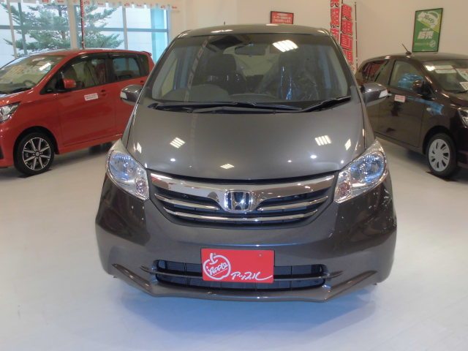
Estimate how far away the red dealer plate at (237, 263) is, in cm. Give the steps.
Endpoints: (201, 265), (274, 266)
Physical size ~ 33.6 cm
Apparent size = sqrt((274 - 201)**2 + (266 - 265)**2) = 73 px
Focal length ~ 390 px
Depth = focal length * physical size / apparent size = 390 * 33.6 / 73 = 179.5 cm
